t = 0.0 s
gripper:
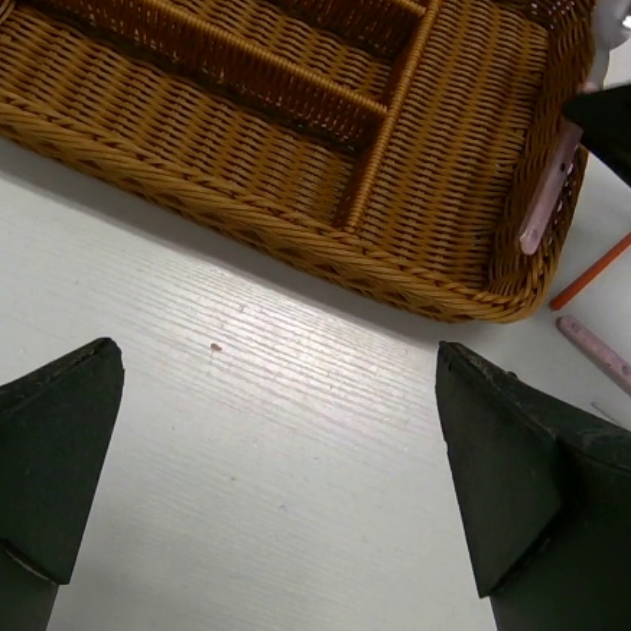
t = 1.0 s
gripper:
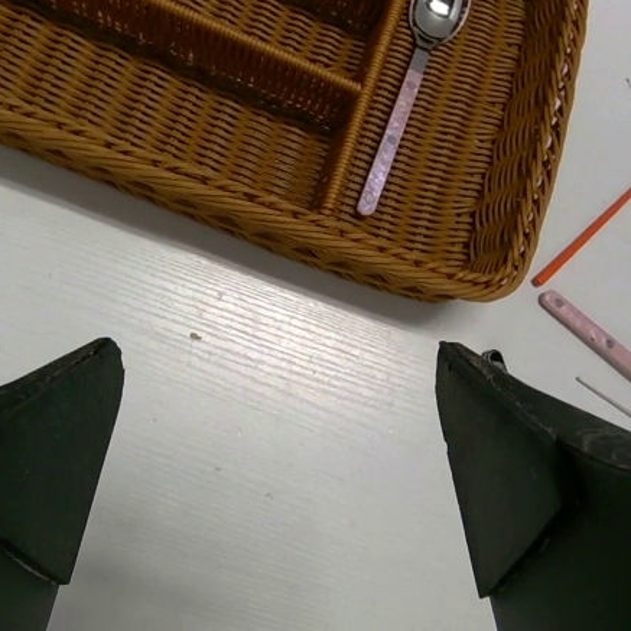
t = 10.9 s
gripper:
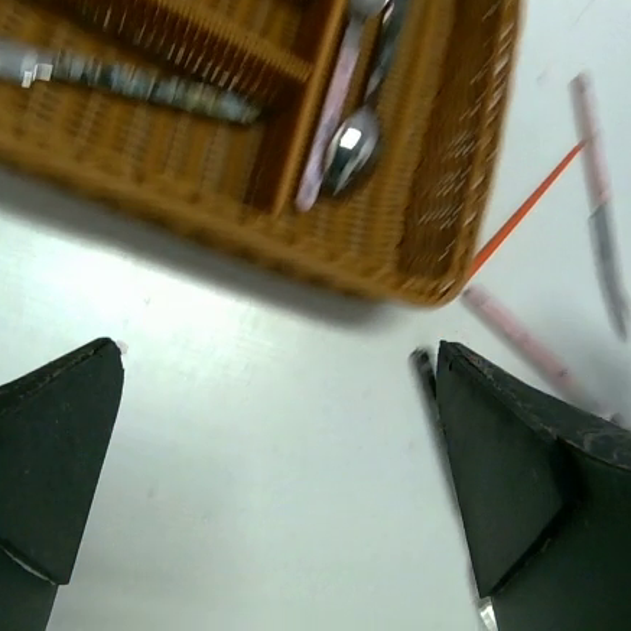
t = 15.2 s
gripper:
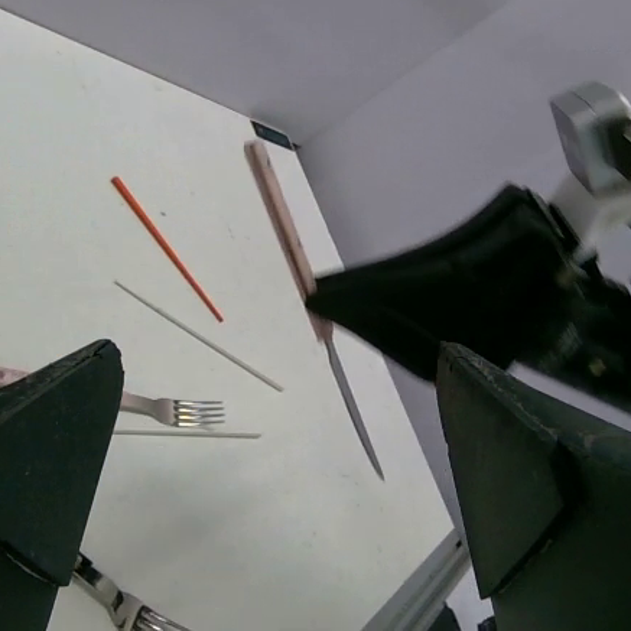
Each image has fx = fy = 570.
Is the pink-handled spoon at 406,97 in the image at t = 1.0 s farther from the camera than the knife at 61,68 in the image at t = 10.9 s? Yes
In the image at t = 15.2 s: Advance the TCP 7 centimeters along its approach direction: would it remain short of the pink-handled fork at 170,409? Yes
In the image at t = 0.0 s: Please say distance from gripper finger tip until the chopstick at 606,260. About 36.7 centimeters
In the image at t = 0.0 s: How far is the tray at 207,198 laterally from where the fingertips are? 4.5 centimeters left
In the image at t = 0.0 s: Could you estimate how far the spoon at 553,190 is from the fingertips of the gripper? About 26.0 centimeters
